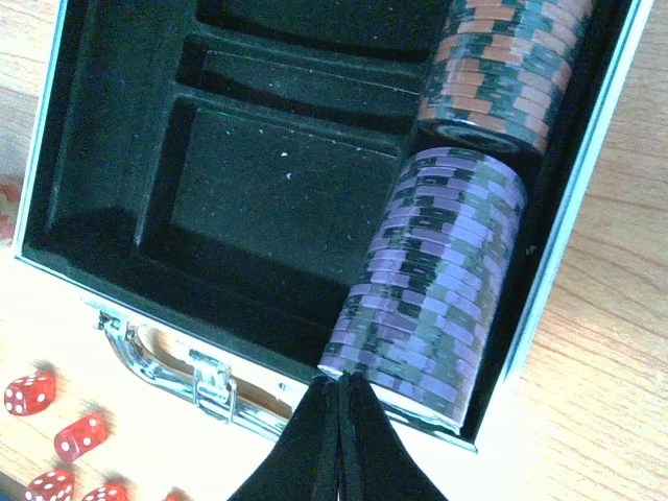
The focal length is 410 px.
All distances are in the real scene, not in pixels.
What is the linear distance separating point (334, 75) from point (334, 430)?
0.132 metres

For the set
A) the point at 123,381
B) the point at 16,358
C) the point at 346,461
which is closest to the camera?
the point at 346,461

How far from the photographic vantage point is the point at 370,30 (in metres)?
0.153

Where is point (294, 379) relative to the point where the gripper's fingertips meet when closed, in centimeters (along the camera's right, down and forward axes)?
(-1.4, 0.9, 4.1)

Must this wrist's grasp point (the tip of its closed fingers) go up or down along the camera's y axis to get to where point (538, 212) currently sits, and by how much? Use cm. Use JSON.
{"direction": "up", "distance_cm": 4.5}

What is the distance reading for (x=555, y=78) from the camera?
0.109 m

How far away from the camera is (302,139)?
0.164m

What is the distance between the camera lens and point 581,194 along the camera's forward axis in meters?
0.114

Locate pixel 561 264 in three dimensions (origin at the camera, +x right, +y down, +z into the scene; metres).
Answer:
(0.080, 0.005, 0.144)

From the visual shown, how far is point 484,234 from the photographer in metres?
0.111

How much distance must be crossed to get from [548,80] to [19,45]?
0.253m

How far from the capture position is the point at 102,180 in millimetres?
187

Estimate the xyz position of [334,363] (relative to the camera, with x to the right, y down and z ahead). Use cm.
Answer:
(0.0, 3.1, 11.1)

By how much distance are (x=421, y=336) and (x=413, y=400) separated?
0.62 inches

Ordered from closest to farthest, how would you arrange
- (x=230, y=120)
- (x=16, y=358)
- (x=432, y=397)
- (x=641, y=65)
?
(x=432, y=397) → (x=641, y=65) → (x=230, y=120) → (x=16, y=358)

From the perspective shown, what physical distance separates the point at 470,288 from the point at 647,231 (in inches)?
2.94

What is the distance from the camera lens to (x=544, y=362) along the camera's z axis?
0.147 metres

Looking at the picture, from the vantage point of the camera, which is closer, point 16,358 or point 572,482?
point 572,482

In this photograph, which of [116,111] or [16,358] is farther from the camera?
[16,358]

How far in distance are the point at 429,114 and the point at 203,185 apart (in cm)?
10.5

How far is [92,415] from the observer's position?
0.676ft

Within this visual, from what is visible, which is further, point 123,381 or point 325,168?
point 123,381

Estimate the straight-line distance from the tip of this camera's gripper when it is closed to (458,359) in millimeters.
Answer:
34

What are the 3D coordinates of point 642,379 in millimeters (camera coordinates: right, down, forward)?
(105, 44, 138)

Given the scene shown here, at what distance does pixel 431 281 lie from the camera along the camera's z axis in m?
0.110

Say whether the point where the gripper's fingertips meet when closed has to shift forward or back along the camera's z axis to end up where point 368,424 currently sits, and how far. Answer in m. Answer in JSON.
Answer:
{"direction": "back", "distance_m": 0.024}

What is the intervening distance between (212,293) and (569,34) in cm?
14.6
